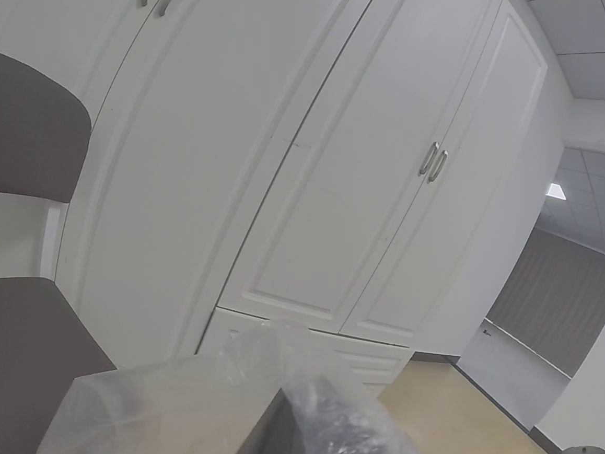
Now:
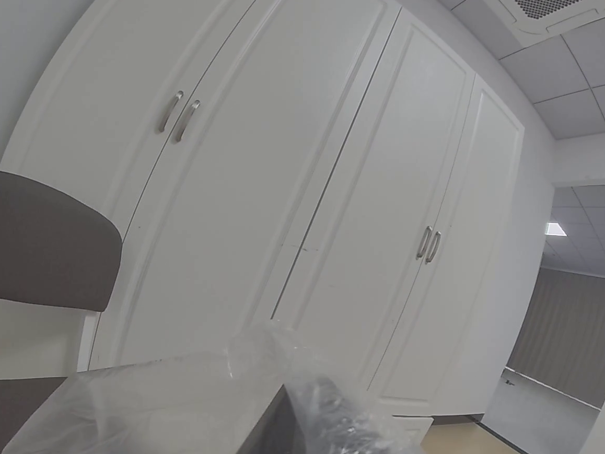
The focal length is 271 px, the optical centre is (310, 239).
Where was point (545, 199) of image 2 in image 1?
[553, 154]
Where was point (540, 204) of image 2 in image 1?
[547, 157]
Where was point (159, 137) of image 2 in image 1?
[140, 11]
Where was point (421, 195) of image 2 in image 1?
[431, 107]
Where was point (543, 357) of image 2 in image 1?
[521, 315]
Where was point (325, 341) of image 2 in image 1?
[311, 251]
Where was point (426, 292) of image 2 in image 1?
[423, 214]
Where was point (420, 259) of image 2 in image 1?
[422, 176]
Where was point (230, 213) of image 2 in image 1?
[214, 96]
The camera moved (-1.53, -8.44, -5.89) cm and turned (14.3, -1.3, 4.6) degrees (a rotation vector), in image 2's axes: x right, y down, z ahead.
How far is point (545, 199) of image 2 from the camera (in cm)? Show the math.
In image 1: (553, 154)
Lens distortion: too large to triangulate
Depth by eye ≈ 207.8 cm
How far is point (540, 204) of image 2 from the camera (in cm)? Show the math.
In image 1: (547, 157)
Lens distortion: too large to triangulate
Depth by eye ≈ 203.7 cm
